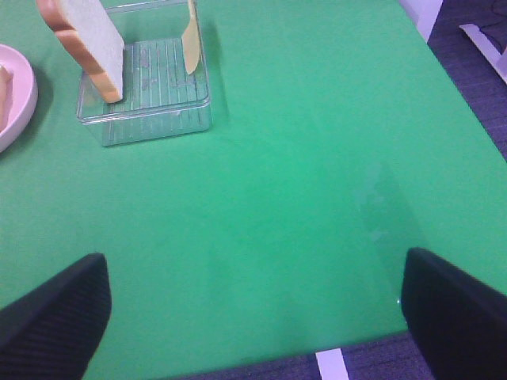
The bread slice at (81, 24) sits 37.0 centimeters from the gripper's fingertips.
